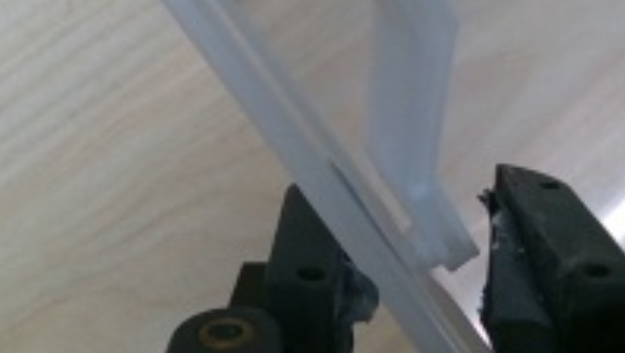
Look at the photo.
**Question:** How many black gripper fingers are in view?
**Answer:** There are two black gripper fingers in view.

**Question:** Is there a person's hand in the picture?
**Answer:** No, there is no hand in the picture.

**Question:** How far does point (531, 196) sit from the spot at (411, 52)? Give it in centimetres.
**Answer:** They're about 8.1cm apart.

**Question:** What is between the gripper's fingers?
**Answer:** A translucent, pale plastic-looking piece

